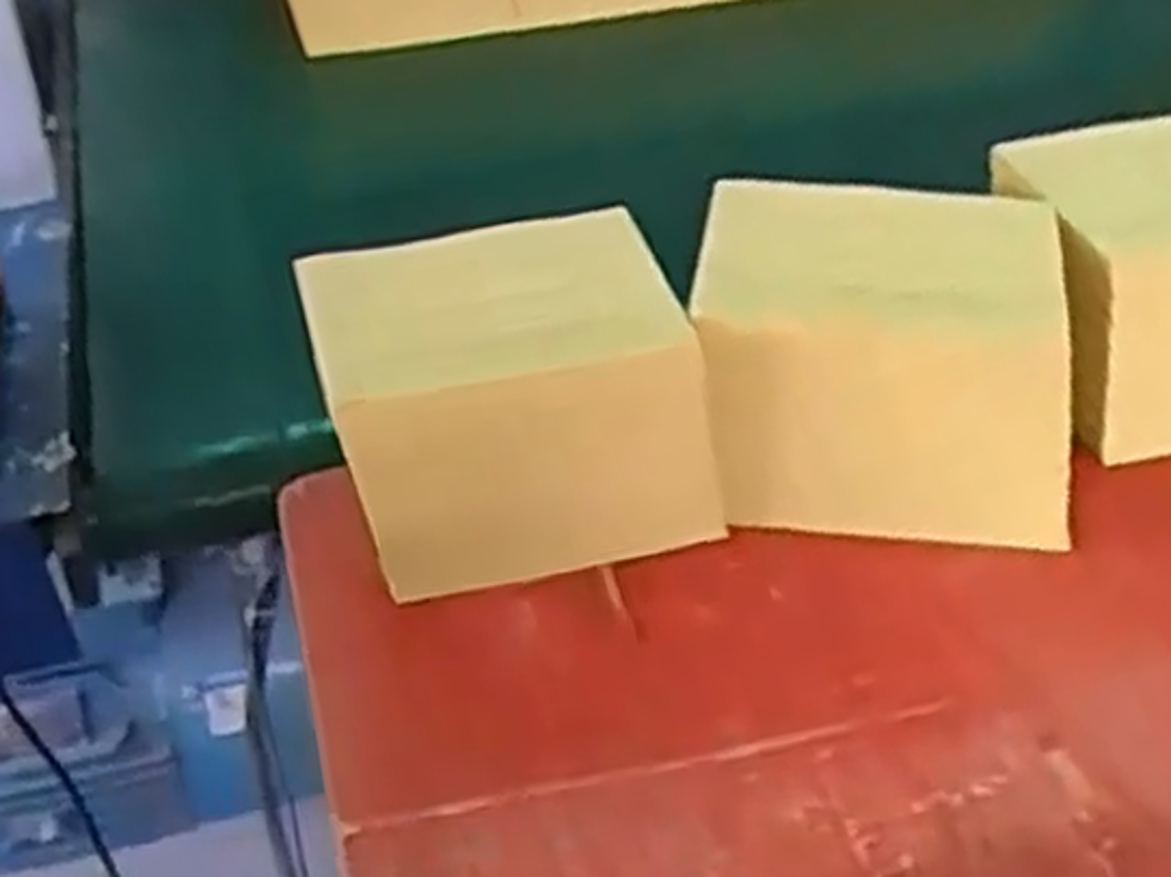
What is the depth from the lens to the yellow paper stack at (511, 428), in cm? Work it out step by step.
Edge pixels: (335, 434), (702, 357)
Actual span parallel to the image plane: about 17.3 cm
Span in the image = sqrt((702 - 335)^2 + (434 - 357)^2) = 375 px
Focal length: about 1560 px
Depth = focal length * actual span / span in the image = 1560 * 17.3 / 375 = 72.0 cm
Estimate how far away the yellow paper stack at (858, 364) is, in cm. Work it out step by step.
Edge pixels: (703, 355), (1072, 355)
Actual span parallel to the image plane: about 17.5 cm
Span in the image = 1072 - 703 = 369 px
Depth = focal length * actual span / span in the image = 1560 * 17.5 / 369 = 74.0 cm
